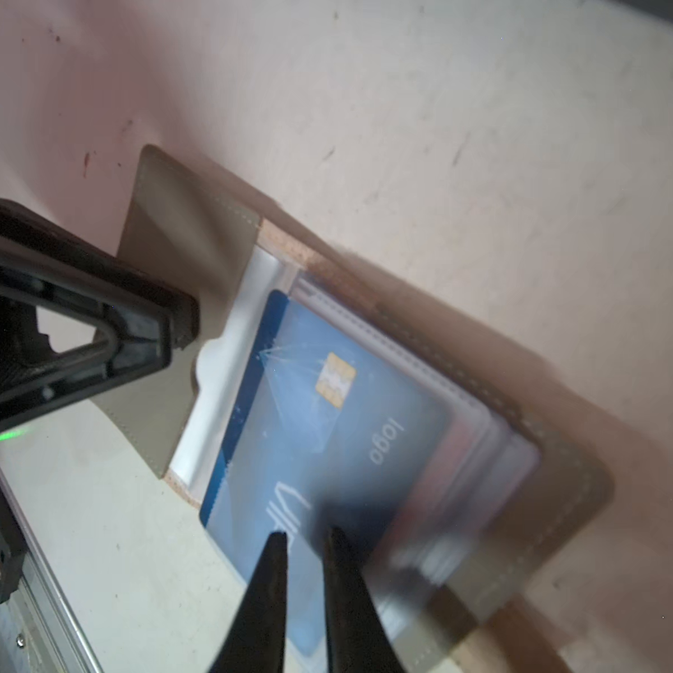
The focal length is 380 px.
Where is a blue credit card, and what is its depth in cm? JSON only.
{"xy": [336, 428], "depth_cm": 9.6}
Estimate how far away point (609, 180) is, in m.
0.069
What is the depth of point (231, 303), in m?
0.119
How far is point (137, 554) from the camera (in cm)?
18.4
